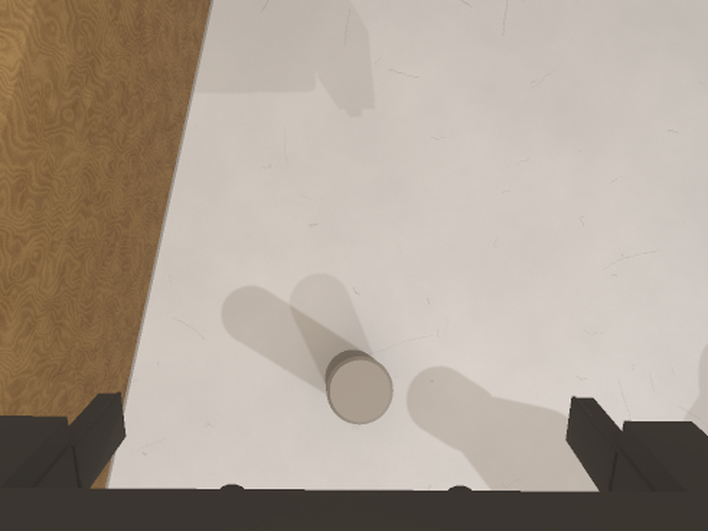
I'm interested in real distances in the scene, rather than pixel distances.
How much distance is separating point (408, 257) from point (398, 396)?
7.2cm

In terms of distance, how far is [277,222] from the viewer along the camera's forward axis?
0.280 meters

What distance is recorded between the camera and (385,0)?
29.6cm

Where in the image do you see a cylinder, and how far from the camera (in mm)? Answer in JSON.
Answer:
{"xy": [358, 387], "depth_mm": 224}

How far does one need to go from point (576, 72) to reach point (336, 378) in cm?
21.5

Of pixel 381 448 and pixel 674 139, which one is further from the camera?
pixel 674 139

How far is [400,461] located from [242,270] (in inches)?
4.94

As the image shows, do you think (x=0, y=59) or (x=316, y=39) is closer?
(x=316, y=39)

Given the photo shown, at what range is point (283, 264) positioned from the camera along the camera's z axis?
27.8 cm

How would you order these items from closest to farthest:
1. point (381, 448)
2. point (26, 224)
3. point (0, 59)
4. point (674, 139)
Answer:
point (381, 448)
point (674, 139)
point (0, 59)
point (26, 224)

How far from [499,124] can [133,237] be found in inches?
23.84

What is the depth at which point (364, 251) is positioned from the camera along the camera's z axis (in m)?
0.281

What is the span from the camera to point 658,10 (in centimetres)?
30.6

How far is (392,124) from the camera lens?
0.289 meters

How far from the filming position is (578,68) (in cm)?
29.9

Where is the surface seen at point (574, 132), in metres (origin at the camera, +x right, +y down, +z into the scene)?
(0.121, -0.073, 0.295)

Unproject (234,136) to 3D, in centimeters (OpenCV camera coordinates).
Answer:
(-6.3, -6.7, 28.3)

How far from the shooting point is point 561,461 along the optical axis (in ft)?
0.910
